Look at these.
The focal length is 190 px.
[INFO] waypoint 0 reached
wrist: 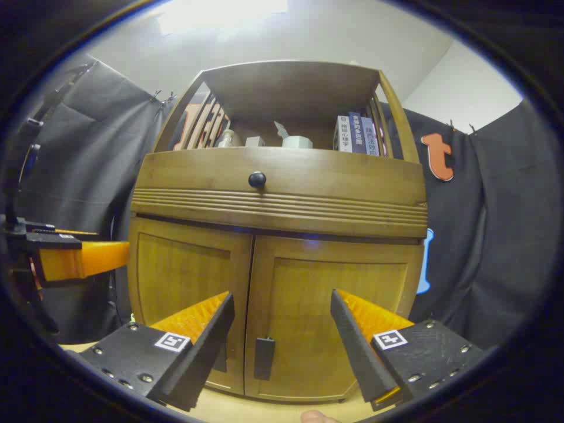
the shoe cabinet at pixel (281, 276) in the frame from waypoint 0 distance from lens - 0.251 meters
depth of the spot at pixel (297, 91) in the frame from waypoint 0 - 0.546 meters
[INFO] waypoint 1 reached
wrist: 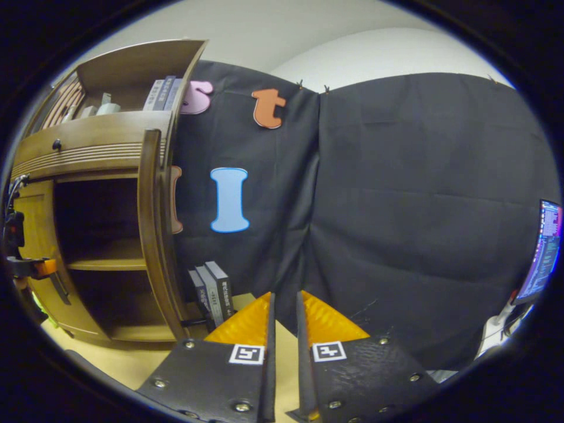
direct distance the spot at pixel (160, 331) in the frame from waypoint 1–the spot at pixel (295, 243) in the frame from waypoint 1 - 0.820 meters
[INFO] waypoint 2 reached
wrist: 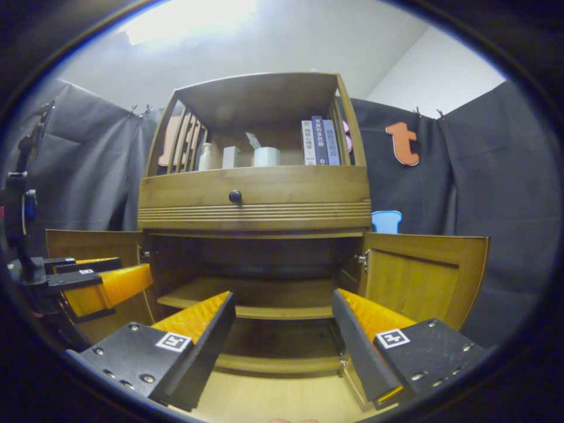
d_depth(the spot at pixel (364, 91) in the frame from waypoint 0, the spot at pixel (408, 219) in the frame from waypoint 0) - 0.248 meters
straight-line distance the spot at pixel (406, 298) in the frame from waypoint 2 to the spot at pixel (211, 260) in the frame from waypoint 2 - 0.693 meters
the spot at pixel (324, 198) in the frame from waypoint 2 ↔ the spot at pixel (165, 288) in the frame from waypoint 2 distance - 0.516 meters
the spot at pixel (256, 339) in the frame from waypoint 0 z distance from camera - 0.231 meters
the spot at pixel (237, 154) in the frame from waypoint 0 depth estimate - 0.300 meters
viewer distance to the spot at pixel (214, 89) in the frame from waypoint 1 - 0.742 meters
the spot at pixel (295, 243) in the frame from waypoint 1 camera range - 1.024 meters
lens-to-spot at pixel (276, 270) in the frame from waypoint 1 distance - 0.996 meters
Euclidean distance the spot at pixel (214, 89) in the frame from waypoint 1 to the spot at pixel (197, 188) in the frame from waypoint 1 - 0.614 meters
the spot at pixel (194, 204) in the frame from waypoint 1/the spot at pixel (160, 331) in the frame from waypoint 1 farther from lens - The spot at pixel (194, 204) in the frame from waypoint 1
